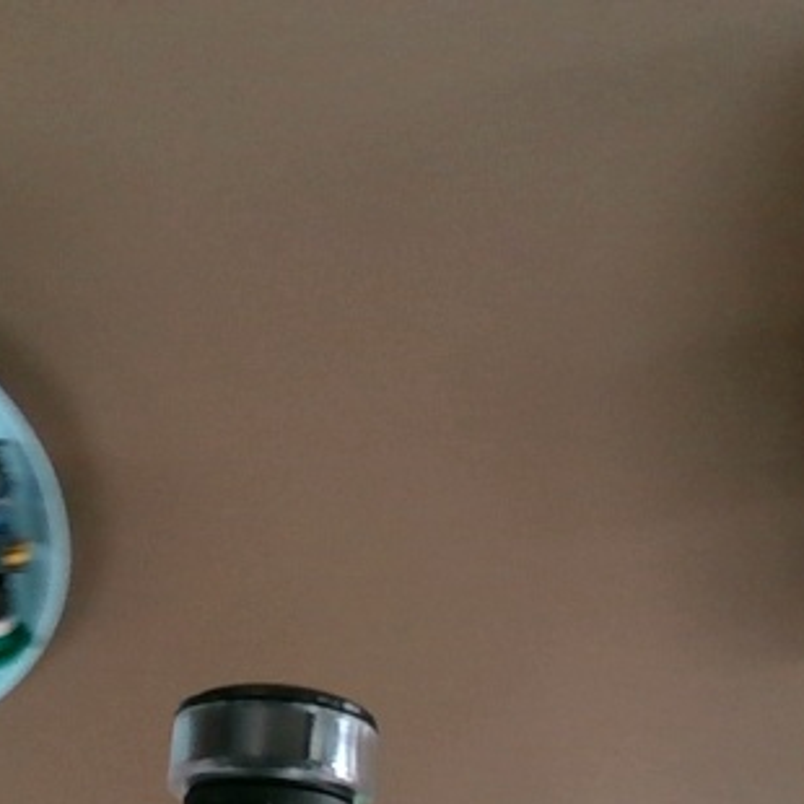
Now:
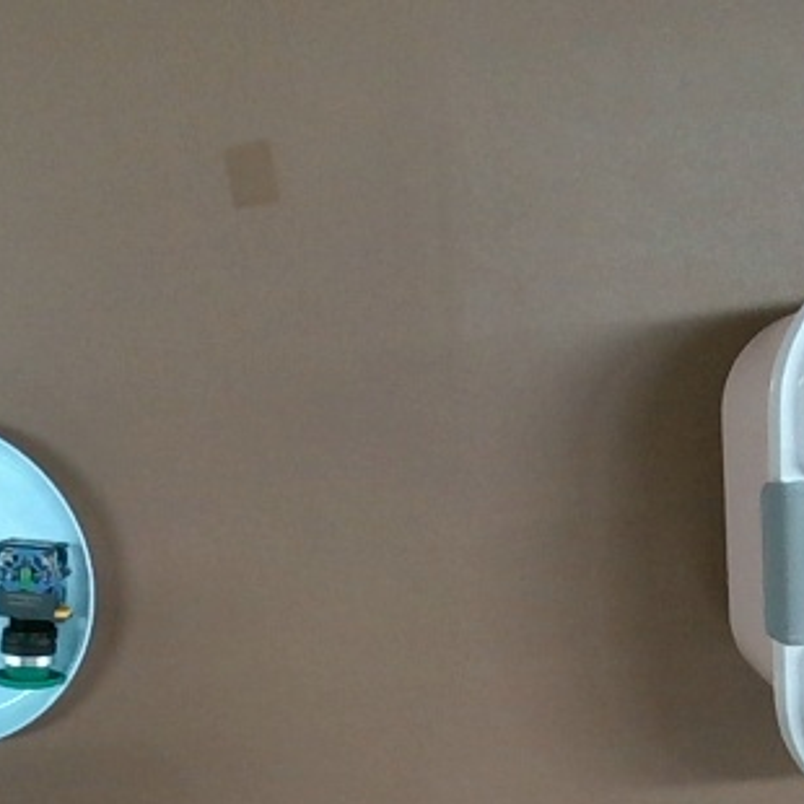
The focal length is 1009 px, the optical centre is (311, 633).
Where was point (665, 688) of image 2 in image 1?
out of view
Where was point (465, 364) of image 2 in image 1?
[616, 98]
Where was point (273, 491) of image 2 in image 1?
[315, 330]
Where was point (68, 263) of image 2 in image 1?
out of view
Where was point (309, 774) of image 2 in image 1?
[378, 698]
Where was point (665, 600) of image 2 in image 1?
out of view
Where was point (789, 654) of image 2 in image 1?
out of view
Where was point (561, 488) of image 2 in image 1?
[740, 289]
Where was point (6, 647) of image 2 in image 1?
out of view
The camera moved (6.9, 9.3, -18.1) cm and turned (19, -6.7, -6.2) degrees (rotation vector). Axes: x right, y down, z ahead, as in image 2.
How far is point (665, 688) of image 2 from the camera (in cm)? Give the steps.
In image 1: out of view, so can't triangulate
Depth ≈ 56.0 cm
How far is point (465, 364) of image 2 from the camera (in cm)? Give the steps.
In image 1: (616, 98)
Lens distortion: small
Without the rotation = (616, 98) rotated by (-19, 6.7, 6.2) degrees = (747, 499)
Disparity in x = 747 - 465 = 282 px
Pixels from centre = 747 - 311 = 436 px
Depth = (focal length · move right - pixels from centre · move ahead) / disparity = (1009 · 6.9 - 436 · (-18.1)) / 282 = (6962.1 - (-7891.6)) / 282 = 14853.7 / 282 = 52.7 cm
